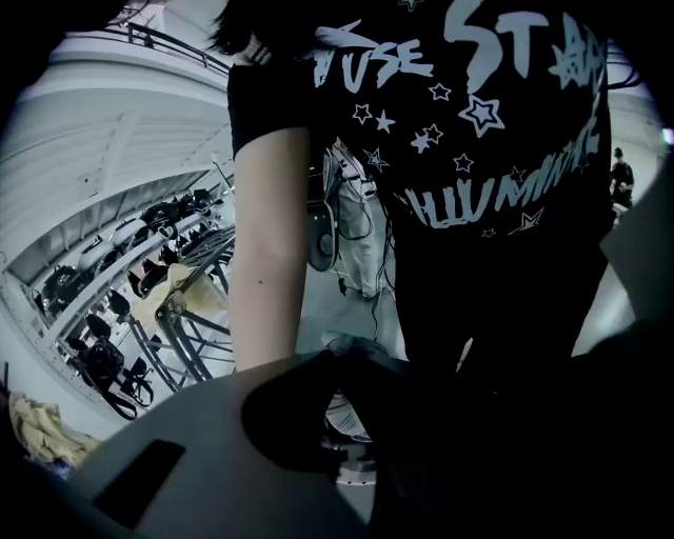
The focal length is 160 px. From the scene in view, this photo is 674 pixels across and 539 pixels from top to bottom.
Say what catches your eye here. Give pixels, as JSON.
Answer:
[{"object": "grey cloth", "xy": [353, 342]}, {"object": "dark metal drying rack", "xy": [178, 306]}]

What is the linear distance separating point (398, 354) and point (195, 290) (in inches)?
41.78

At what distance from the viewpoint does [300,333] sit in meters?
1.270

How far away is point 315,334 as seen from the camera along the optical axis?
1.218 meters

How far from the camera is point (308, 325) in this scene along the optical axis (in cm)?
131.7

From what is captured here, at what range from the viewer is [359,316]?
123.4 centimetres

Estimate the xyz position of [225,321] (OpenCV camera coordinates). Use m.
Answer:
(-0.921, 0.408, 1.153)

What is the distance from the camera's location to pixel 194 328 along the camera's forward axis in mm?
656

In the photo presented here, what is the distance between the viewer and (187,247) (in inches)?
44.99

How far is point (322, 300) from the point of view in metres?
1.521

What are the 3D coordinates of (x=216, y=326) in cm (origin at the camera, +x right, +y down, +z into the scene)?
(-37.8, 17.1, 42.2)

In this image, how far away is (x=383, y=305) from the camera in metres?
1.233

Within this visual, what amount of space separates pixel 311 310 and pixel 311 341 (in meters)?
0.349
